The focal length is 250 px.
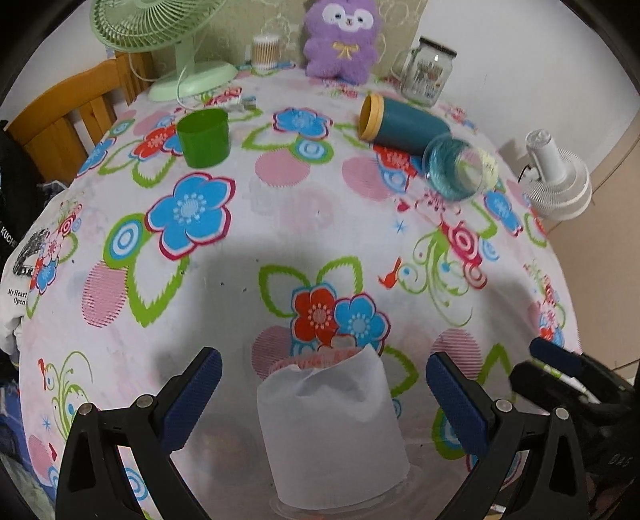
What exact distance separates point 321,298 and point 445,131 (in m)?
0.249

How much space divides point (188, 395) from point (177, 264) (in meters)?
0.120

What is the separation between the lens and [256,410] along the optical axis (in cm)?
13.4

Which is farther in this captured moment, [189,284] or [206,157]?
[206,157]

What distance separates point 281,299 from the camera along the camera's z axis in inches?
6.55

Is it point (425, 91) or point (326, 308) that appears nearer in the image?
point (326, 308)

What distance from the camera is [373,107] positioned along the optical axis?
0.215 m

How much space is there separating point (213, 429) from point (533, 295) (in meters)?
0.339

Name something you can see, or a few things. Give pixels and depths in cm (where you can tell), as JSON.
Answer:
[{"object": "green fan", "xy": [159, 36]}, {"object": "teal tube", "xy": [404, 124], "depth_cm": 22.2}, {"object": "translucent white cup", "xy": [334, 433]}, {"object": "clear blue cup", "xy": [454, 168]}, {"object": "green cup", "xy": [204, 138], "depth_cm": 17.6}, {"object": "flowered tablecloth", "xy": [320, 223], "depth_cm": 19.7}]

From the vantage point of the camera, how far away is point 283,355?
151 millimetres

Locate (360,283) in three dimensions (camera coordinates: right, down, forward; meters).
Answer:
(0.028, 0.003, 0.180)

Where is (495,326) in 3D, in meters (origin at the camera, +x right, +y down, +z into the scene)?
(0.161, 0.044, 0.184)

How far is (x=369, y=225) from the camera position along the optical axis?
204mm

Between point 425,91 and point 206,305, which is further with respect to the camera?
point 425,91

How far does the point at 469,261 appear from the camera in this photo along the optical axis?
8.21 inches

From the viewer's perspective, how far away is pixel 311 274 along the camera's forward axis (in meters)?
0.177

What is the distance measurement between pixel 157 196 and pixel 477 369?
32.5 centimetres

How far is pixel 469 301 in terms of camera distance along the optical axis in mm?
190
